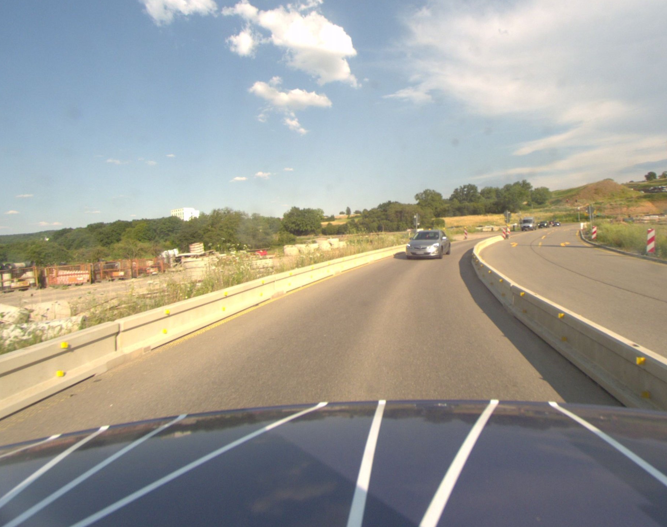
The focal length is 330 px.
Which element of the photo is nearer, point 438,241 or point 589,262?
point 589,262

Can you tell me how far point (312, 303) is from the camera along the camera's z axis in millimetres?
7936

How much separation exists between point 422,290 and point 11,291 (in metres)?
16.5

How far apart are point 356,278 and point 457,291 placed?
4.05 m

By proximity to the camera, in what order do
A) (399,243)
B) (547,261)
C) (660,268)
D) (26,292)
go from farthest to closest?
1. (399,243)
2. (26,292)
3. (547,261)
4. (660,268)

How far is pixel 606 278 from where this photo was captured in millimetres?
9278

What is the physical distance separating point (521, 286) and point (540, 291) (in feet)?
2.38

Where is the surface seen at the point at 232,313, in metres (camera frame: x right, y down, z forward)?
(-1.83, 0.91, 6.69)

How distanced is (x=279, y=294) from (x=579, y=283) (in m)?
8.34

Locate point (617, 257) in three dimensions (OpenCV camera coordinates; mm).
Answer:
(13498, -214, 13991)

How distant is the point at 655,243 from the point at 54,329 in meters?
19.6

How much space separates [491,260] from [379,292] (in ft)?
29.6

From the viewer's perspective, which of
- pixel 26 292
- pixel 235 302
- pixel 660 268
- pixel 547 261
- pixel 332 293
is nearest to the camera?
pixel 235 302

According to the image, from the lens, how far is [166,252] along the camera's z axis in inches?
871

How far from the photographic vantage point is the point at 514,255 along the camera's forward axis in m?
17.1

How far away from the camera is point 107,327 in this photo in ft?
19.8

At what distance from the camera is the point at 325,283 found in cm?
1077

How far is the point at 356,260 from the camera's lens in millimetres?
13967

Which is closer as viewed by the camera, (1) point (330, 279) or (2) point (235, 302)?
(2) point (235, 302)

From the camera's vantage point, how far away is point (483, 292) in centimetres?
799

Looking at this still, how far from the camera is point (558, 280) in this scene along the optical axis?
30.5ft

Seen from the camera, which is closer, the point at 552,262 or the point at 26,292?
the point at 552,262

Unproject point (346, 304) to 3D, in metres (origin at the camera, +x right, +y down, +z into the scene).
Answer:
(0.34, 0.91, 7.61)
